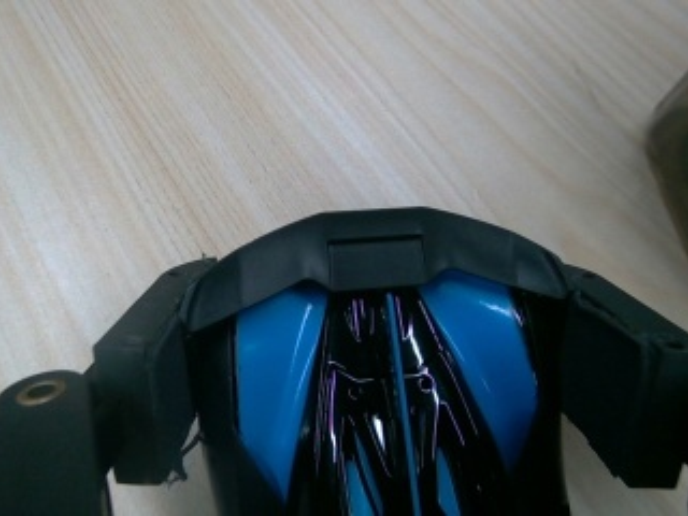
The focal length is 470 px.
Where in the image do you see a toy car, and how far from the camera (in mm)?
(383, 396), 75 mm

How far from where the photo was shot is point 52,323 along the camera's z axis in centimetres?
12.2

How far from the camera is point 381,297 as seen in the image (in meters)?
0.08

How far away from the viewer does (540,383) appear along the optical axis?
0.250 ft

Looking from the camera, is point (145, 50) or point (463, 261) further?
point (145, 50)

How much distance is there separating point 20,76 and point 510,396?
0.17 m

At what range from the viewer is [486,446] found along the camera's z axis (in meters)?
0.07

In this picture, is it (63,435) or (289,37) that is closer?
(63,435)

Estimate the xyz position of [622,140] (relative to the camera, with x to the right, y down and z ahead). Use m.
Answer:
(0.100, -0.042, 0.169)

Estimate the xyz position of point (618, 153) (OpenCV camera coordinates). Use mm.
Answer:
(97, -37, 166)

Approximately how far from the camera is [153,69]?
0.519 feet

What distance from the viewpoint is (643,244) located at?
0.15 meters

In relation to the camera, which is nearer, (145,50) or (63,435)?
(63,435)

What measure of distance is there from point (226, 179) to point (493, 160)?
89mm

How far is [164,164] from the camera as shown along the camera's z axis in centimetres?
14.4

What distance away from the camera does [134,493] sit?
0.09 meters

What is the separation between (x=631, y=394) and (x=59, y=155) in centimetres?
15.7
